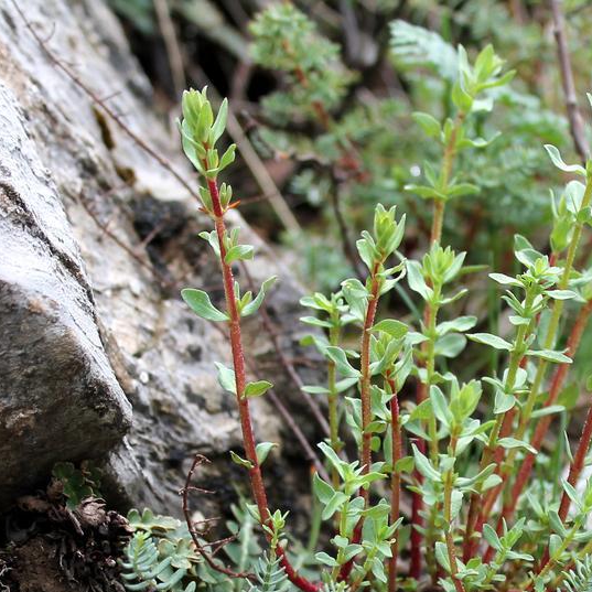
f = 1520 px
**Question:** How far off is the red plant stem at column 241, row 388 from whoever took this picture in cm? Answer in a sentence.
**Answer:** Seen from the camera, the red plant stem at column 241, row 388 lies at a depth of 32.3cm.

